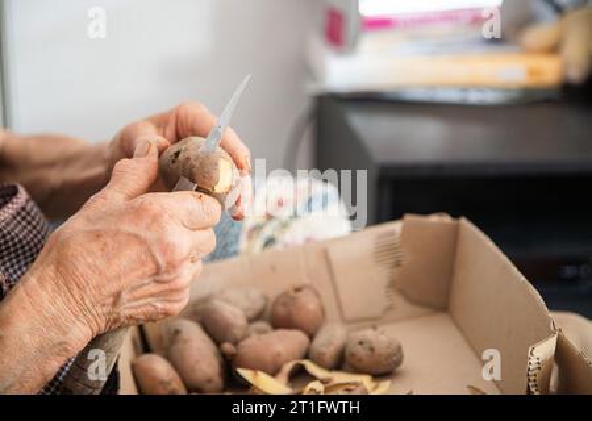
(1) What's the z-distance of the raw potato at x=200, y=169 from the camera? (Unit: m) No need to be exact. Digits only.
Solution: 1.1
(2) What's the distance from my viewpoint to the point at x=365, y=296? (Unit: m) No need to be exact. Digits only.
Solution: 1.4
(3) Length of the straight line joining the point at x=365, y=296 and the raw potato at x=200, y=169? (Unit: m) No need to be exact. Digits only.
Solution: 0.3
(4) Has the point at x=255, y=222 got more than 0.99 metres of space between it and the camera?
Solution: yes
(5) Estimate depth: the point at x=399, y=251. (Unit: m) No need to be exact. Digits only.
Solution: 1.3
